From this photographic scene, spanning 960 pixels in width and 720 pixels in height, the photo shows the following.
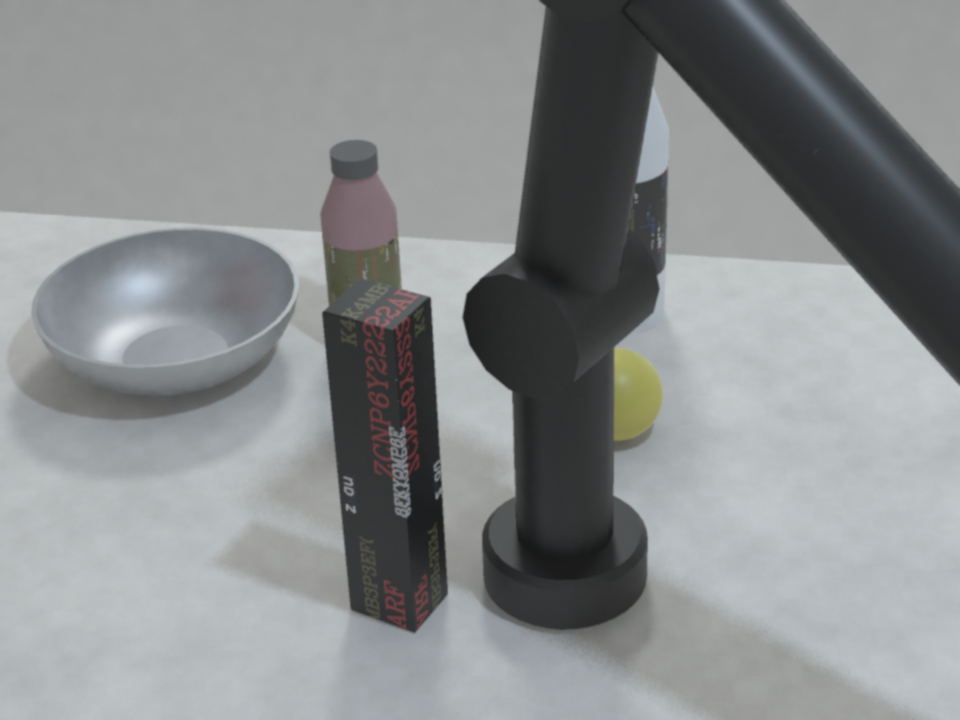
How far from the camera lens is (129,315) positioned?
4.175 ft

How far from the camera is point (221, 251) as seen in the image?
1.28m

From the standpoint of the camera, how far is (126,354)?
1242mm

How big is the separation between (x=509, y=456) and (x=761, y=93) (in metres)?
0.42

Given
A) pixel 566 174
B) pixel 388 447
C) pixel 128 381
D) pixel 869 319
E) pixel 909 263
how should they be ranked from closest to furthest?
1. pixel 909 263
2. pixel 566 174
3. pixel 388 447
4. pixel 128 381
5. pixel 869 319

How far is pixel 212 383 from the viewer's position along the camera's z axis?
1.18 meters

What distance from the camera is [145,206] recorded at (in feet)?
8.79

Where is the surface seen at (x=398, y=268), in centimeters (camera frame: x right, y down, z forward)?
(-5.3, -6.0, 121.2)

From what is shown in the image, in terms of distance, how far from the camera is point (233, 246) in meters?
1.28

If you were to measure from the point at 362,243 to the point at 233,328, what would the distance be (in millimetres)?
134

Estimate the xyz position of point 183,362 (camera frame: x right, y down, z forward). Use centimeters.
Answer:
(-18.3, 0.2, 114.6)

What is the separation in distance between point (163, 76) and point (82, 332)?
187.5cm

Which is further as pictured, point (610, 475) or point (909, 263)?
point (610, 475)

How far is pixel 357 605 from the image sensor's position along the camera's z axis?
1.02 metres

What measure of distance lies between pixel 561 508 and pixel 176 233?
1.409ft

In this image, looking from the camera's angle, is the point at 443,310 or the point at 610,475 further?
the point at 443,310

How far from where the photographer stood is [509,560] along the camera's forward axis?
3.290 ft
